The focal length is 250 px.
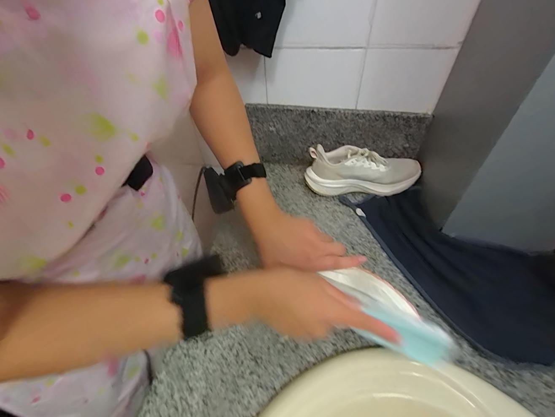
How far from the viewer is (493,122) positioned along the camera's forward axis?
16.89 inches

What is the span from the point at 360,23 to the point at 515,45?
23.0 centimetres

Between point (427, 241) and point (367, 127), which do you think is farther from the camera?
point (367, 127)

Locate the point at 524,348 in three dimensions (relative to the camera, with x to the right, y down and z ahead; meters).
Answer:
(0.343, 0.194, 0.344)

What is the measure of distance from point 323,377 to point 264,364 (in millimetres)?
80

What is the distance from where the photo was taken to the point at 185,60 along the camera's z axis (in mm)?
240

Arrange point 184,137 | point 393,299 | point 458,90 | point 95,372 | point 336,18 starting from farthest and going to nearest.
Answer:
point 184,137
point 458,90
point 336,18
point 95,372
point 393,299

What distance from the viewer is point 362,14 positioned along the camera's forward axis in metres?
0.430

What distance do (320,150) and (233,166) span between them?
0.233 m

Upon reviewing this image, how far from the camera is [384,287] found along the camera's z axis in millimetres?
306

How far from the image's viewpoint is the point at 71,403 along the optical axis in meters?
0.331

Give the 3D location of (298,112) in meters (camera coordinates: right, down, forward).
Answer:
(0.047, -0.214, 0.550)

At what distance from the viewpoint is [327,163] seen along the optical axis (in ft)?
1.700

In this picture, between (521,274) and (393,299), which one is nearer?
(393,299)

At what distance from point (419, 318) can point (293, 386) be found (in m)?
0.177

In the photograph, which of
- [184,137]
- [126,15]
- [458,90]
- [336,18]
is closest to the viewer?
[126,15]

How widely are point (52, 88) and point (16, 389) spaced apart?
1.124 ft

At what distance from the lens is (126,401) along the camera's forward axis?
1.272 ft

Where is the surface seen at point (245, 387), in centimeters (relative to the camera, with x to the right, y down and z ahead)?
(-4.0, 22.7, 31.5)

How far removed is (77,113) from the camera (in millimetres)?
184

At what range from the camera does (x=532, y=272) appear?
0.416 metres

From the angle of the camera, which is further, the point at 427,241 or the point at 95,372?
the point at 427,241

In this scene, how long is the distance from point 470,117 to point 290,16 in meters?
0.388
